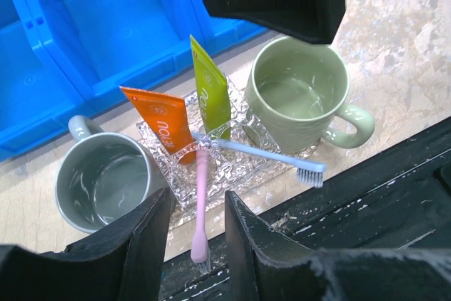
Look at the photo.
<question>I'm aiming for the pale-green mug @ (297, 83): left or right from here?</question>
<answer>right</answer>
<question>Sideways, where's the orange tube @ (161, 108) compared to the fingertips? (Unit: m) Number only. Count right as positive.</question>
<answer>-0.029</answer>
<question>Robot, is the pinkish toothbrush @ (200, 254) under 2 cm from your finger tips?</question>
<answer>Nope.</answer>
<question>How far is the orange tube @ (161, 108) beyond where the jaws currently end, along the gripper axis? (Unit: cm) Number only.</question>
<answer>7.5</answer>
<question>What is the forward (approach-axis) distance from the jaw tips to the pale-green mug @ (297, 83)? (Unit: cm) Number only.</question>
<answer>19.8</answer>
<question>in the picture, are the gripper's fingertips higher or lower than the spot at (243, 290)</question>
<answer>Higher.</answer>
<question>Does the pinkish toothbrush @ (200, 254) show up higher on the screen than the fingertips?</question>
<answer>Nope.</answer>
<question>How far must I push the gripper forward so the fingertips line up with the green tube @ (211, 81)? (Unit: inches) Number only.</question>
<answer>3.7</answer>
